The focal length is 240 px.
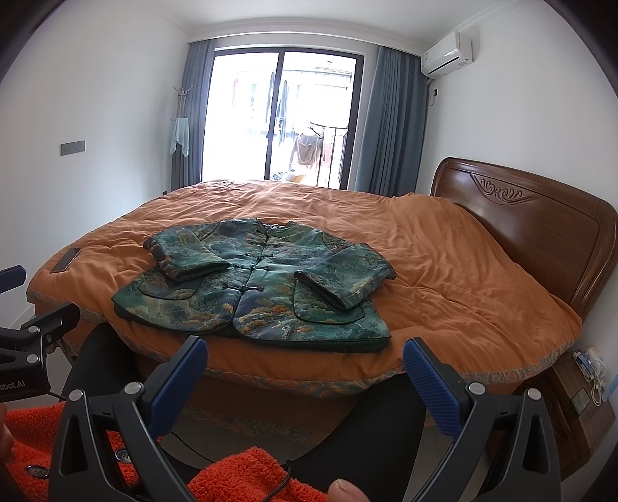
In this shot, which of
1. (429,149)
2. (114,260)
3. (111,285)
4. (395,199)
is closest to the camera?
(111,285)

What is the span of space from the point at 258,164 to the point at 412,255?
2.76m

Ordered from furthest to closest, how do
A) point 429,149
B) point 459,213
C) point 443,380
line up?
1. point 429,149
2. point 459,213
3. point 443,380

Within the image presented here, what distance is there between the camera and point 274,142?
284.3 cm

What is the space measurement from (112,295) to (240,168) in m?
3.01

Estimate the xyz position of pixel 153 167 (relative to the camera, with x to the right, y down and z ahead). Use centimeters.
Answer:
(-178.3, -118.9, 221.9)

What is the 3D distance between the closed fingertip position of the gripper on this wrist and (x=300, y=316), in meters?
0.29

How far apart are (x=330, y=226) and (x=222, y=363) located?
2.518ft

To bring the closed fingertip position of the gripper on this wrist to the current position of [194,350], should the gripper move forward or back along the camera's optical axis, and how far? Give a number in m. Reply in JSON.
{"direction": "back", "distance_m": 0.030}

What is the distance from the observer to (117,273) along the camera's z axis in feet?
1.57

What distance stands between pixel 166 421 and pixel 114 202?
2515 mm

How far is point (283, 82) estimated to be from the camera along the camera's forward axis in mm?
2498

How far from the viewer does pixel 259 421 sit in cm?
39.2

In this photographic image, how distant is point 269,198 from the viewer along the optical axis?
50.74 inches

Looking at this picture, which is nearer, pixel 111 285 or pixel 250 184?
pixel 111 285

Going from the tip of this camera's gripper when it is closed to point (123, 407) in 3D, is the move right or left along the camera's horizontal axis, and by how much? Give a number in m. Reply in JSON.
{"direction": "left", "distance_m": 0.063}

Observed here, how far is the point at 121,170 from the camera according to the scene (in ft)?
5.47

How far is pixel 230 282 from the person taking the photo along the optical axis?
1.545 feet

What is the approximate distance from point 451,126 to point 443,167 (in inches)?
20.76

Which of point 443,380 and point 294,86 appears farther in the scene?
point 294,86

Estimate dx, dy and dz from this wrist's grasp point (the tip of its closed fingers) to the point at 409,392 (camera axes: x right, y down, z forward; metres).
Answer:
(0.159, 0.152, 0.167)

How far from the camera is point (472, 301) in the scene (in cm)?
56.3

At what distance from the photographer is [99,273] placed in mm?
446

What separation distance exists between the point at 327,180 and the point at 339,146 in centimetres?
53.7

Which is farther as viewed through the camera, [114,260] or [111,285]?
[114,260]

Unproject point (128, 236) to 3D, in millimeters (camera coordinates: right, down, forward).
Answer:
(-619, -109, 667)

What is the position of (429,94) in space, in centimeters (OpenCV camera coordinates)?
(160.8, -219.8, 208.0)
